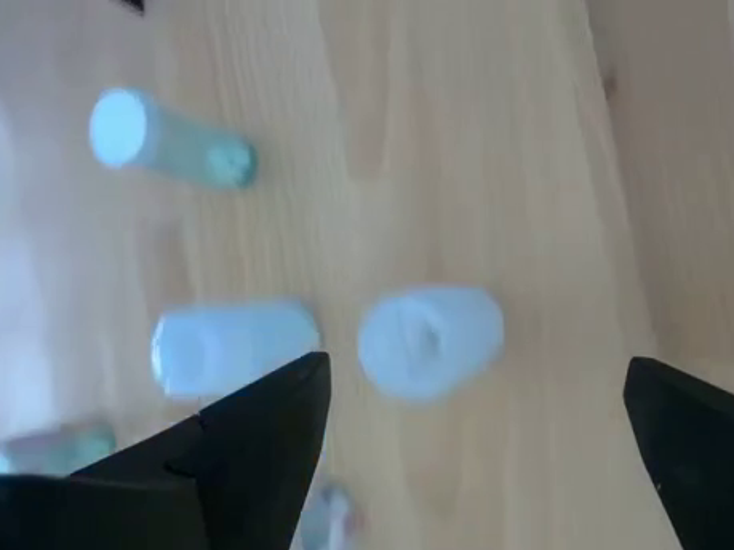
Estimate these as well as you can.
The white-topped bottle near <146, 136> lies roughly 144 mm from the fingertips.
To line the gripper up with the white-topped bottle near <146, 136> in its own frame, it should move 107 mm left and 46 mm up.
